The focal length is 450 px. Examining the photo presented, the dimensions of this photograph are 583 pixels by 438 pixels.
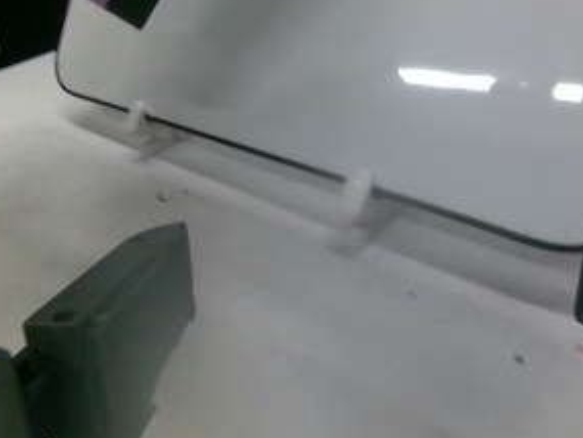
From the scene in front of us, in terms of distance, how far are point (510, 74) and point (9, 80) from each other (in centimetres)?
48.9

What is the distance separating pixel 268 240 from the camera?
8.52 inches

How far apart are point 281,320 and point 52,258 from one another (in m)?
0.129

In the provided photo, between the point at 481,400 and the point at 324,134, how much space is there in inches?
4.97

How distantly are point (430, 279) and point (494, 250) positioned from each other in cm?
3.2

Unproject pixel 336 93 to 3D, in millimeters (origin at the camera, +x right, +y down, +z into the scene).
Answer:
(21, -57, 201)

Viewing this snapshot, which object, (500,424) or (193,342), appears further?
(193,342)

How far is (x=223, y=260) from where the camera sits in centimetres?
21.1

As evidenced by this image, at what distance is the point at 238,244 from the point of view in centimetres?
21.9

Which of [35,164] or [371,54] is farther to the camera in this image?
[35,164]

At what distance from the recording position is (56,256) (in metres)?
0.237

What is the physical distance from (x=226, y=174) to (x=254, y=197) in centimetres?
3.2

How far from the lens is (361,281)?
0.186m

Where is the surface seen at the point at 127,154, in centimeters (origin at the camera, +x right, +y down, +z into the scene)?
(-10.8, -4.3, 31.0)

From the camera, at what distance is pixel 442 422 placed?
0.447 ft

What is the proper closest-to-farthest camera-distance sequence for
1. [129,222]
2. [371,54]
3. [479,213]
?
[479,213], [371,54], [129,222]

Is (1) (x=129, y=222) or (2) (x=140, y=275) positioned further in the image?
(1) (x=129, y=222)

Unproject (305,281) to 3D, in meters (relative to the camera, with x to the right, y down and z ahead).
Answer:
(0.007, 0.027, 0.192)

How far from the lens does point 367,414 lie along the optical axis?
0.143 meters

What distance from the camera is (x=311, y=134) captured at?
208 millimetres

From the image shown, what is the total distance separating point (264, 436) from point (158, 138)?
217mm

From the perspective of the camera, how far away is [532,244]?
0.491 ft

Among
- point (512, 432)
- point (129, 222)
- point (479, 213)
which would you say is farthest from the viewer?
point (129, 222)
